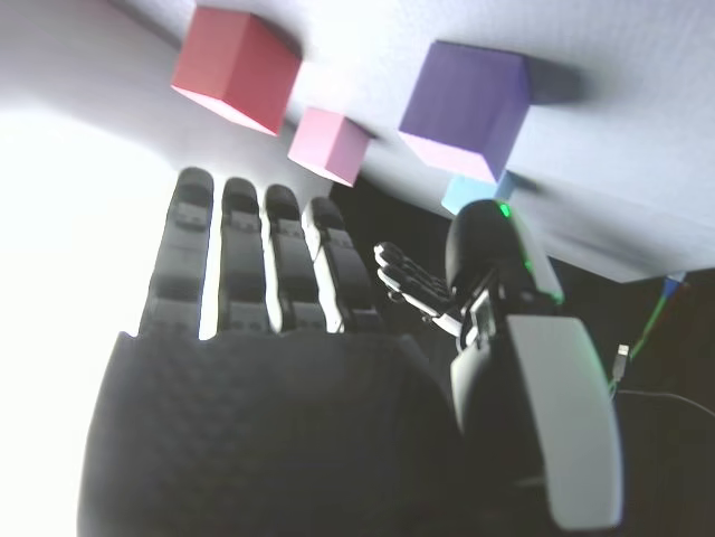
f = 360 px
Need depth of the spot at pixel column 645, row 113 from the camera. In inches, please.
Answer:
~6.3 inches
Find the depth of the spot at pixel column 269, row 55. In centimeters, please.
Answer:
~23.9 centimeters
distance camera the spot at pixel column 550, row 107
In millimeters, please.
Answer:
~192 millimeters
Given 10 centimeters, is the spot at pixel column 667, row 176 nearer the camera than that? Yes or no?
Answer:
no
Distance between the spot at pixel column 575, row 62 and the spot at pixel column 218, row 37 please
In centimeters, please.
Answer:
~21.4 centimeters
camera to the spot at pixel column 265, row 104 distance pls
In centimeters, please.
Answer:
~25.4 centimeters
